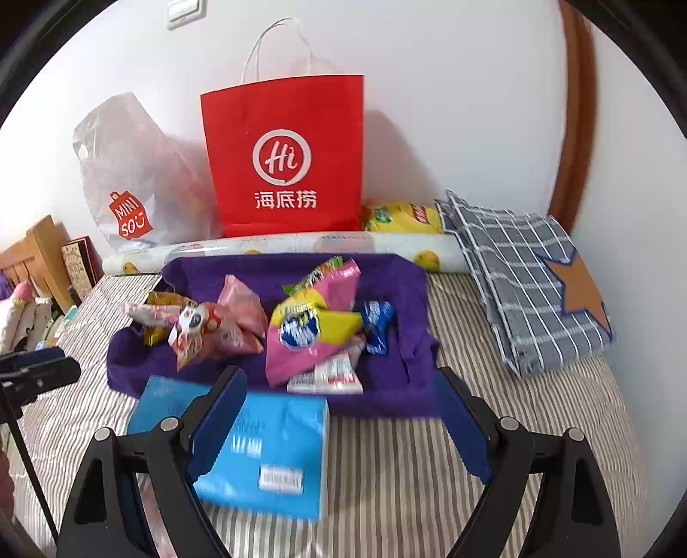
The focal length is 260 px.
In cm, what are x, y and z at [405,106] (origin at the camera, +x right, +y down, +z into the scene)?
(11.6, -33.5, 36.2)

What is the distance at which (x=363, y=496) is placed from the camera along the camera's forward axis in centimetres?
16.1

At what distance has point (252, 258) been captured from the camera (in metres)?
0.346

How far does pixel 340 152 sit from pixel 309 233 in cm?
12.3

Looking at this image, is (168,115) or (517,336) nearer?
(517,336)

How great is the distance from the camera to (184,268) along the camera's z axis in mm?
344

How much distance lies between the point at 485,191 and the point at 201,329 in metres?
0.546

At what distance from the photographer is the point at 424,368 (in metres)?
0.213

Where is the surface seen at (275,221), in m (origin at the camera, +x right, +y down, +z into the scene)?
(-0.098, -0.118, 0.387)

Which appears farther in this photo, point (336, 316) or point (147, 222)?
point (147, 222)

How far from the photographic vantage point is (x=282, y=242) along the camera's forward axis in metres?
0.351

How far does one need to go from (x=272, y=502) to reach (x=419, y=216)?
44.0cm

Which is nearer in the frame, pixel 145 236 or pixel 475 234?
pixel 475 234

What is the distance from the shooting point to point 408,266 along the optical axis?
0.330 meters

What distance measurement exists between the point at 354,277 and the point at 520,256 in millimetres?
283

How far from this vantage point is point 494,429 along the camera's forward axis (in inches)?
2.51

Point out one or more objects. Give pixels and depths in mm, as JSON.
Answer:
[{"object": "blue tissue pack", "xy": [266, 451], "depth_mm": 138}, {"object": "rolled mat", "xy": [301, 249], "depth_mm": 349}, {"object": "small blue packet", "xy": [378, 322], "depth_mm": 270}, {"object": "pink-and-yellow packet", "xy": [314, 331], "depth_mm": 222}, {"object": "panda-print packet", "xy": [202, 331], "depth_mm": 218}, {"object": "red paper bag", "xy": [284, 159], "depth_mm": 321}]

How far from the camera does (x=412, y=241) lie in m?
0.361
